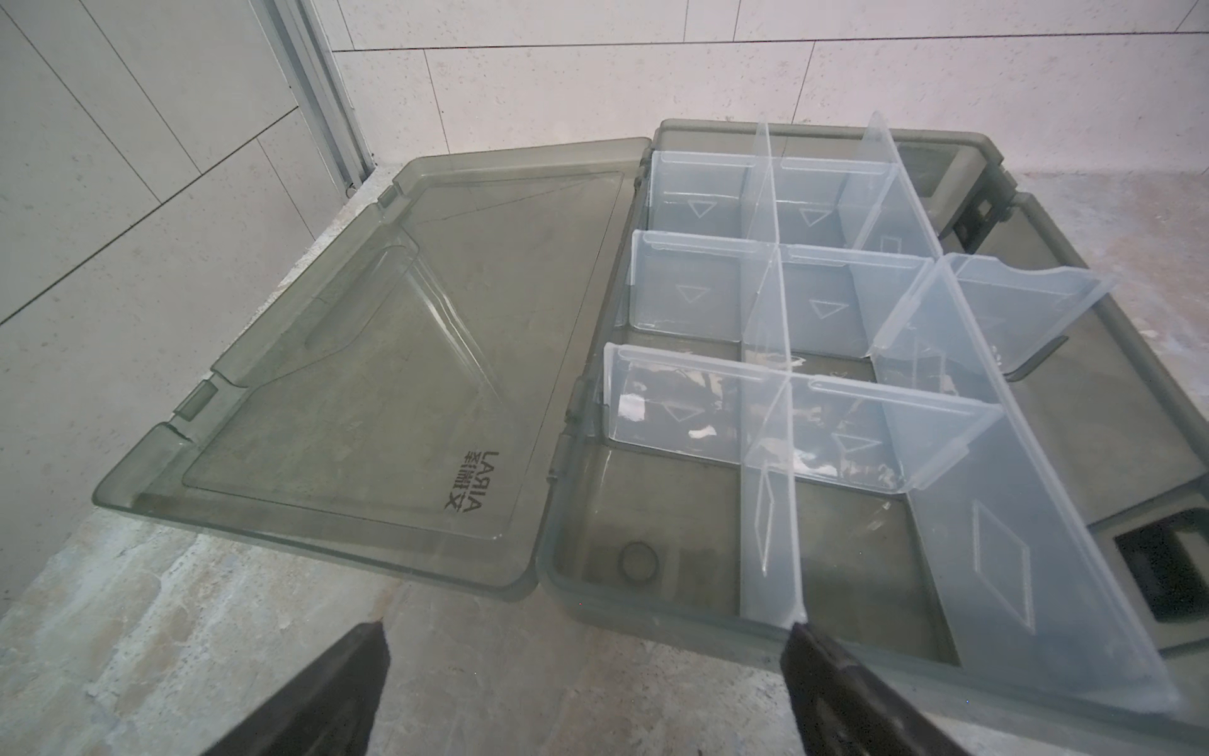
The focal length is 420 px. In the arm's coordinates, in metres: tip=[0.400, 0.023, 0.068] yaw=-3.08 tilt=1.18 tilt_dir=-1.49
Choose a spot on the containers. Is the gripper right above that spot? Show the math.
Containers: pixel (762, 274)
Spot straight below the gripper: (590, 691)
Gap right in the image ≈ 0.080 m
Gap up in the image ≈ 0.133 m
Image right, in the arm's axes = (cos(yaw), sin(yaw)) = (cos(-3.08), sin(-3.08)) = (-0.998, -0.062)
Image up, in the arm's axes = (-sin(yaw), cos(yaw)) = (0.062, -0.998)
Move = gap right * image right + gap up * image up = 0.080 * (-0.998, -0.062) + 0.133 * (0.062, -0.998) = (-0.072, -0.138) m
New position = tip + move = (0.400, 0.023) + (-0.072, -0.138) = (0.328, -0.115) m
Length of the move = sqrt((-0.072)^2 + (-0.138)^2) = 0.156 m
Lined up (within 0.02 m)? 0.156 >= 0.02, so no
